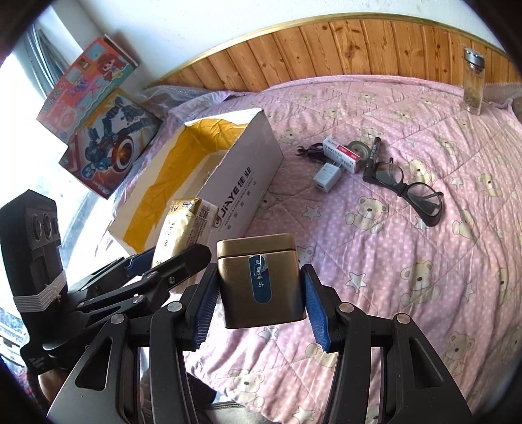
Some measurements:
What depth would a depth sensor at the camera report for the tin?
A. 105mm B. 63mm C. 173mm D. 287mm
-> A
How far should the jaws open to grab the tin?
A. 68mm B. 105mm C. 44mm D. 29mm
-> C
